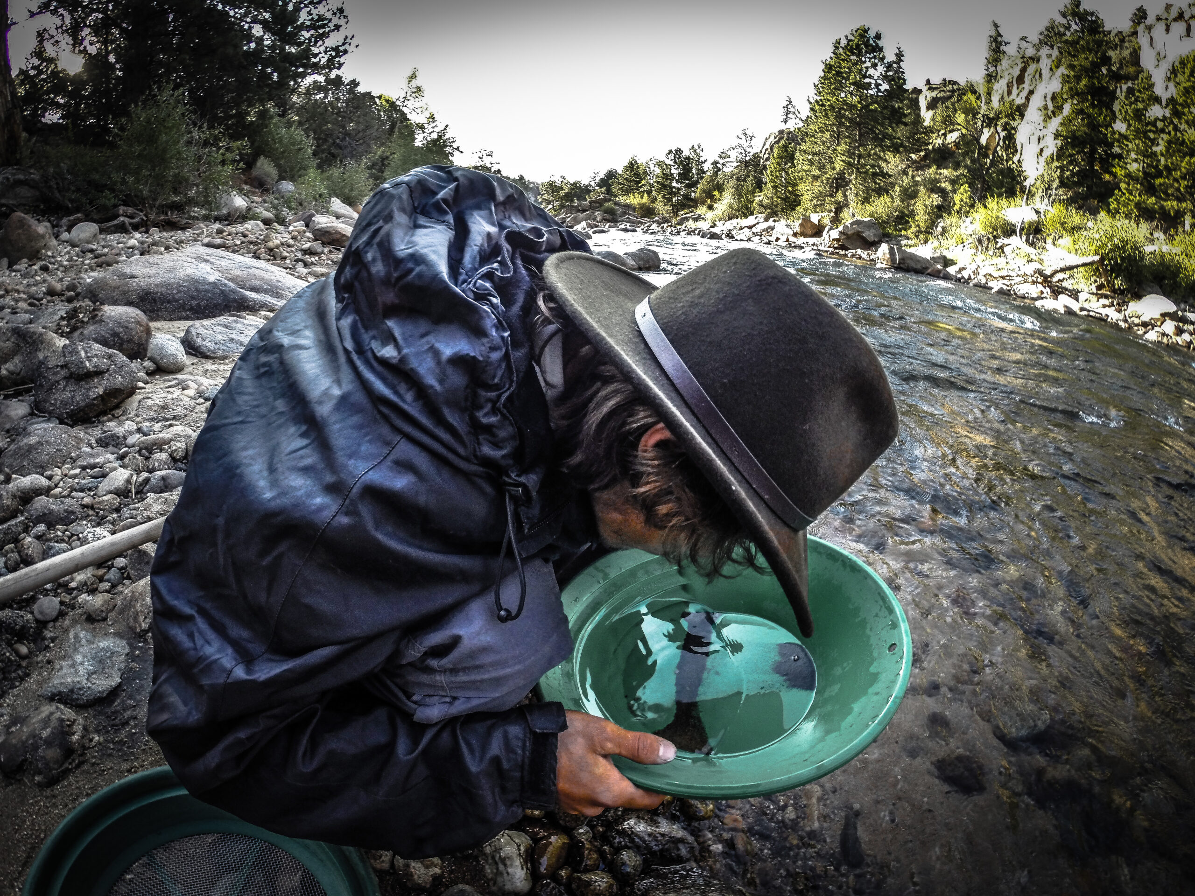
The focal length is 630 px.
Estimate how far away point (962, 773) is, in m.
1.686
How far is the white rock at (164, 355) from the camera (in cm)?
297.7
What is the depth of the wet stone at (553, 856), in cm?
135.4
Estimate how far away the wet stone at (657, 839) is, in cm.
143.6
